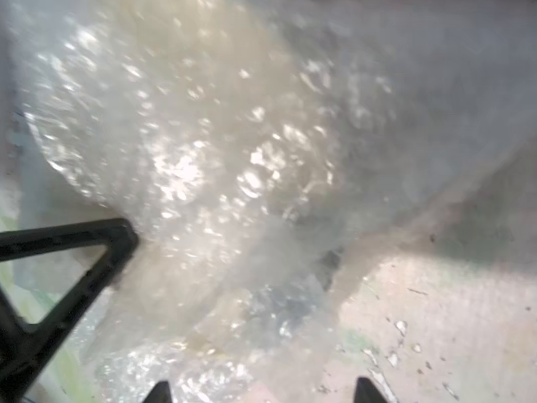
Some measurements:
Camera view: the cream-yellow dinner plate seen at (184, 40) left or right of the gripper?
left

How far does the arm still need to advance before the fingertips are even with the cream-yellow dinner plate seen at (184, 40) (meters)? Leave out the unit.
0.057

